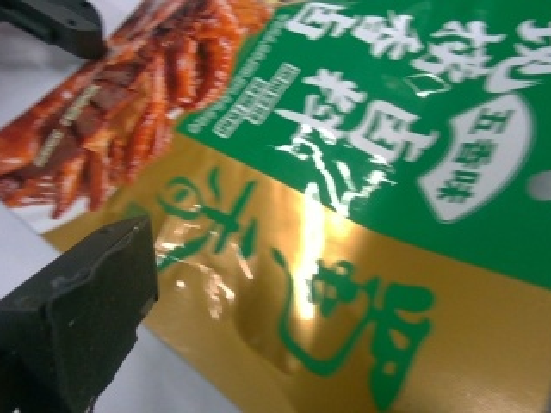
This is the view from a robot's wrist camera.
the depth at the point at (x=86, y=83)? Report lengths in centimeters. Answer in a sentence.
Looking through the camera, the point at (x=86, y=83) is about 17.9cm away.
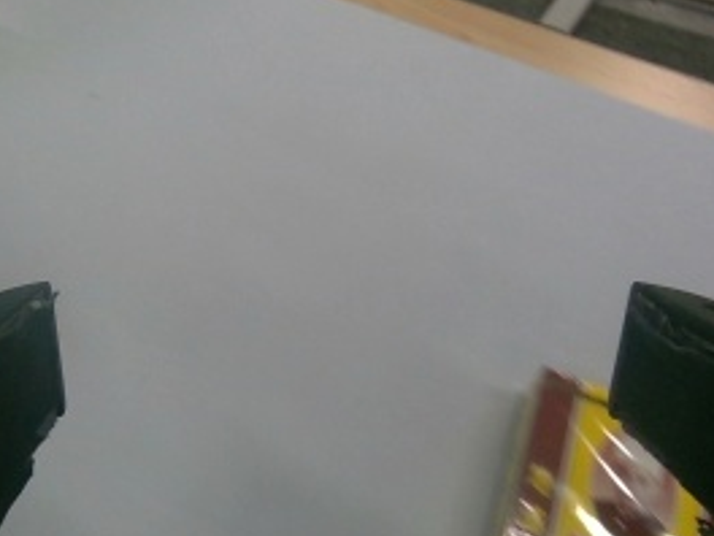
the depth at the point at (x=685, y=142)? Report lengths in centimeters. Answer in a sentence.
Looking through the camera, the point at (x=685, y=142) is about 28.1cm away.
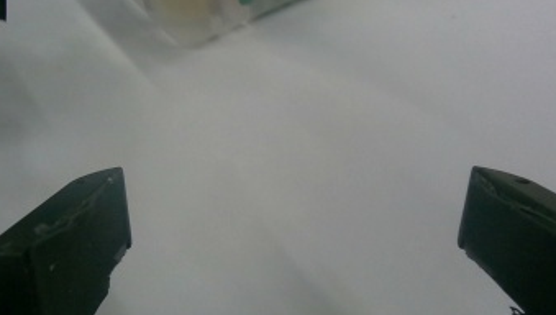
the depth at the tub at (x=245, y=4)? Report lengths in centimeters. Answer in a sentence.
Looking through the camera, the tub at (x=245, y=4) is about 27.0cm away.
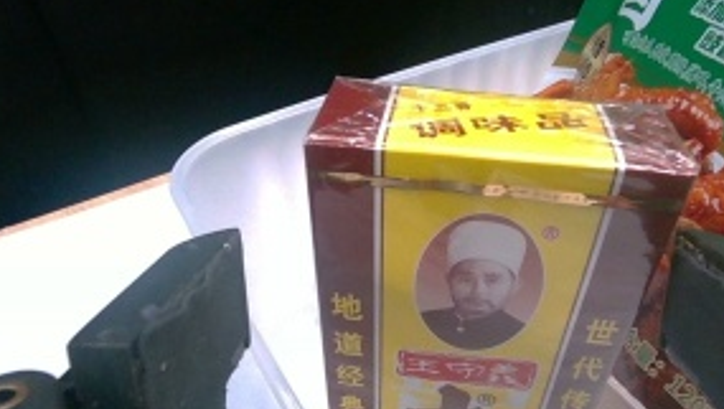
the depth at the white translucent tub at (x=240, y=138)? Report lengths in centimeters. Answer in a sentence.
Looking through the camera, the white translucent tub at (x=240, y=138) is about 18.3cm away.
